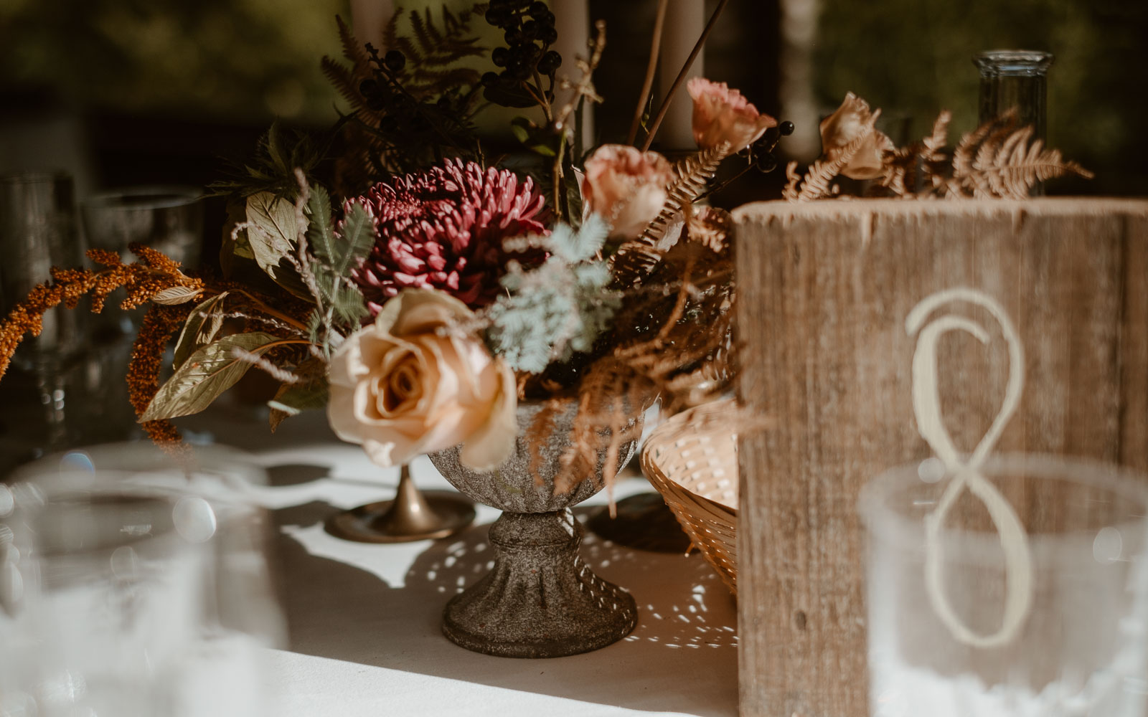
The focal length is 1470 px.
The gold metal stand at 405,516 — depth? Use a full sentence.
From where the picture was taken, the gold metal stand at 405,516 is about 0.909 m away.
